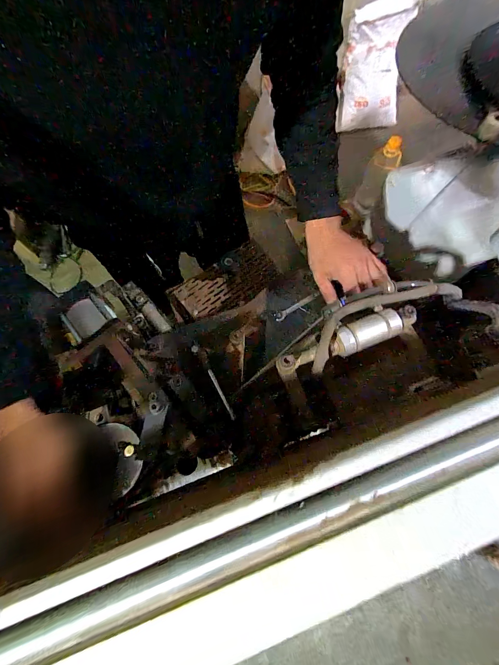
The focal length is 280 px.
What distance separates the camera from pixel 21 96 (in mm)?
412

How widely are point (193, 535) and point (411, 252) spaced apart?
2.736ft

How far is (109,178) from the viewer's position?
534mm

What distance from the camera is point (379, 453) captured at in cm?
18.7

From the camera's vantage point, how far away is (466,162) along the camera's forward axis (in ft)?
2.233

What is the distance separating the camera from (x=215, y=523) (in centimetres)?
19.6

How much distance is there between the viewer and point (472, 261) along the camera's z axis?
2.081 feet

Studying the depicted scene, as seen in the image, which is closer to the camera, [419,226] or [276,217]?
[276,217]

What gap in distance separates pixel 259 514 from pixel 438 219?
819 mm

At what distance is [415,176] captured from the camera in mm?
747

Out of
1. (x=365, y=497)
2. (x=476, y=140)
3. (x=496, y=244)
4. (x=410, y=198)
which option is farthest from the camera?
(x=410, y=198)

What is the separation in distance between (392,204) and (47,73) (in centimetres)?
82.6

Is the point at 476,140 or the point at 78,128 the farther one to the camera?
the point at 476,140

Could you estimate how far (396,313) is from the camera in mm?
349

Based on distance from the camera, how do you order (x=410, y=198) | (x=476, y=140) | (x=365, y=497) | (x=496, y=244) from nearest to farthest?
(x=365, y=497)
(x=496, y=244)
(x=476, y=140)
(x=410, y=198)

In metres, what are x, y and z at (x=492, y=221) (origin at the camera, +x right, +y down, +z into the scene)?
(0.557, -0.254, 0.639)

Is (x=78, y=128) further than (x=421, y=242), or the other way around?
(x=421, y=242)

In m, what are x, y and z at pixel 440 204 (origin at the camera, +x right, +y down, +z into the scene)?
(0.482, -0.321, 0.701)

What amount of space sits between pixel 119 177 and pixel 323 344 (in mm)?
508

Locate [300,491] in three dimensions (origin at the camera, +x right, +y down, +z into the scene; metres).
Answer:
(0.035, 0.108, 0.189)

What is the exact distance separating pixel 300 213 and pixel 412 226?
1.494 feet

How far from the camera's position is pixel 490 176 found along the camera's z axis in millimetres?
645

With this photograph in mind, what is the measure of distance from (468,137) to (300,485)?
881mm
